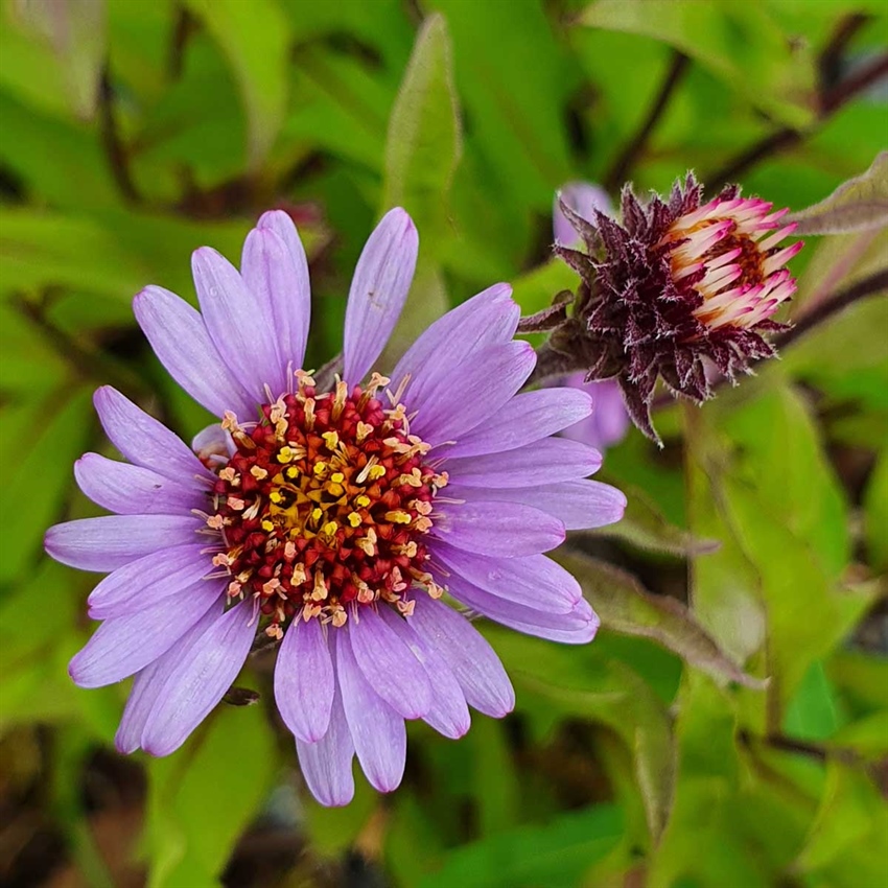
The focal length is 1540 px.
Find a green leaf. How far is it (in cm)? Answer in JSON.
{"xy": [423, 171], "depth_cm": 10.0}
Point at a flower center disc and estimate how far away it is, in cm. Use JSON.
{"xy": [326, 505], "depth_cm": 9.6}
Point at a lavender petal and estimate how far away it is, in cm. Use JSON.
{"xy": [557, 501], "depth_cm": 8.7}
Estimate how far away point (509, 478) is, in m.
0.088
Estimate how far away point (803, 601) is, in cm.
11.1
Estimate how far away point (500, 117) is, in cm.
12.7
